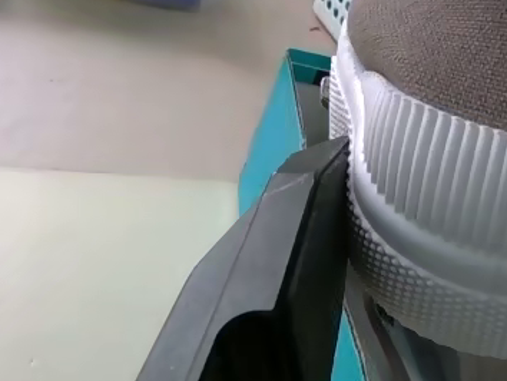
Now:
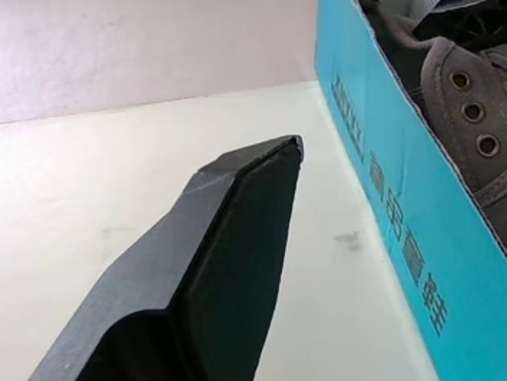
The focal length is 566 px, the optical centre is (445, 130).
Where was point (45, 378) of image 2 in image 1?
on the gripper
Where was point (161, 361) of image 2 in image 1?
on the gripper
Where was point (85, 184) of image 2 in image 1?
out of view
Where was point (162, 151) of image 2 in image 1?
[63, 223]
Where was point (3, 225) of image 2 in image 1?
out of view
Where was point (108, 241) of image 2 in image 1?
out of view
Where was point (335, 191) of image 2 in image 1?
hidden
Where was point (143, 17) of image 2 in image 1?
[88, 82]
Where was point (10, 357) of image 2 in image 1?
out of view
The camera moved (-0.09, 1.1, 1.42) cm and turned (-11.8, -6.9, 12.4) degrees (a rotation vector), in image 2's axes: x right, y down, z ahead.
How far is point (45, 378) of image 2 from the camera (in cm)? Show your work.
In image 1: it moves with the camera, so can't triangulate
Depth by eye ≈ 5.6 cm
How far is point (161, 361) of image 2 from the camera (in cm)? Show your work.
In image 1: it moves with the camera, so can't triangulate
Depth by eye ≈ 6.2 cm
